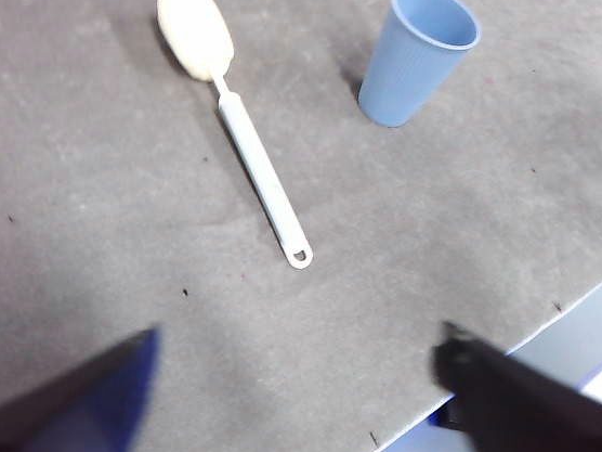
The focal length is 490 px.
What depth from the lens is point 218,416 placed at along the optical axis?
30.0cm

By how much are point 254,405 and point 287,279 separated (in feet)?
0.314

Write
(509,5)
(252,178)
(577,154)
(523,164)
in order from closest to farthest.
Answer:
(252,178)
(523,164)
(577,154)
(509,5)

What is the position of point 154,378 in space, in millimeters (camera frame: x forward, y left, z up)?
(301, 90, -94)

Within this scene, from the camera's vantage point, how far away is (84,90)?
0.405 m

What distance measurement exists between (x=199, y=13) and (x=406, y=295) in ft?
0.957

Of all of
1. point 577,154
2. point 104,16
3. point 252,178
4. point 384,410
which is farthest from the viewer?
point 577,154

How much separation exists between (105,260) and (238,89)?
211 mm

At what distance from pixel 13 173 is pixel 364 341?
0.904ft

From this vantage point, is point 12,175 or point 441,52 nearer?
point 12,175

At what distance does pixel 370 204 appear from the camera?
0.432 meters

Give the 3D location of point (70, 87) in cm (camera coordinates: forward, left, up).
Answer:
(40.2, 18.5, 11.2)

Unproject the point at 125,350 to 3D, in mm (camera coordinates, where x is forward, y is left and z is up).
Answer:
(112, 40, -28)

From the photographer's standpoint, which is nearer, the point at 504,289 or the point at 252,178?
the point at 252,178

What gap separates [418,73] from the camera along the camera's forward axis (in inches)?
17.09

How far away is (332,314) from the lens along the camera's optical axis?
0.362m

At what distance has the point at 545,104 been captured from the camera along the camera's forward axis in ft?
1.972

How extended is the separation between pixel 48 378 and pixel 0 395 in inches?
0.96

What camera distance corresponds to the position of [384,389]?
1.125 feet

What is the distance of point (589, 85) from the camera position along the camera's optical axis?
25.89 inches

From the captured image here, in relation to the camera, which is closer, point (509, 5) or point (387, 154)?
point (387, 154)

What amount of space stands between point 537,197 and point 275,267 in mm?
299

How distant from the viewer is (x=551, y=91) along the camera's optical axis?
0.621 metres
